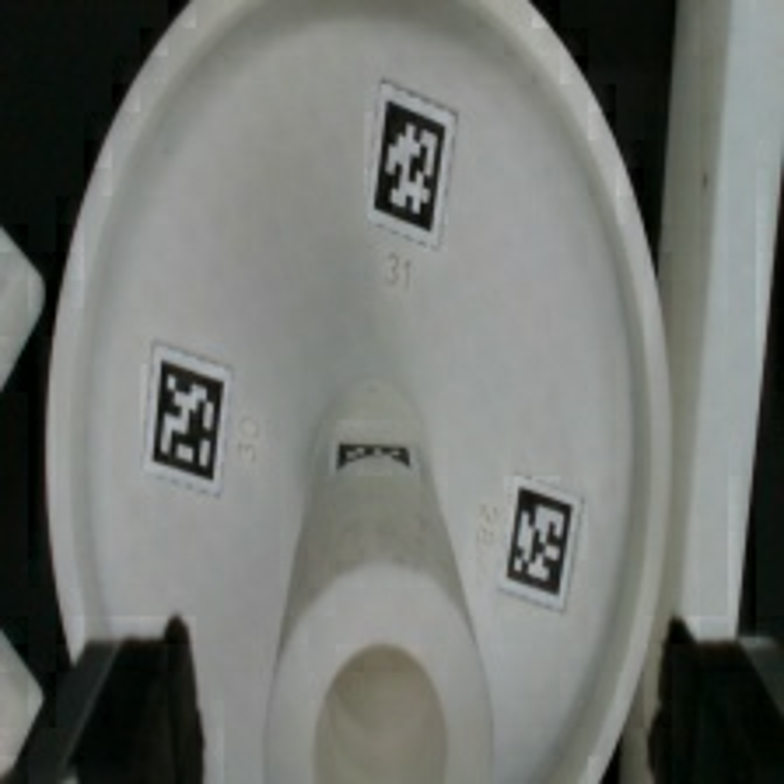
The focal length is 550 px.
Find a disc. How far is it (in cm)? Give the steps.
Location: (351, 281)
Opposite edges: (50, 391), (663, 391)
Size in the image = 663 − 50 = 613 px
True size ≈ 19.4 cm
Depth = focal length × true size ÷ size in the image = 550 × 19.4 ÷ 613 = 17.4 cm
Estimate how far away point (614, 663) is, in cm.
20.0
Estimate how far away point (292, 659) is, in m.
0.099
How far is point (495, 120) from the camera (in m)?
0.181
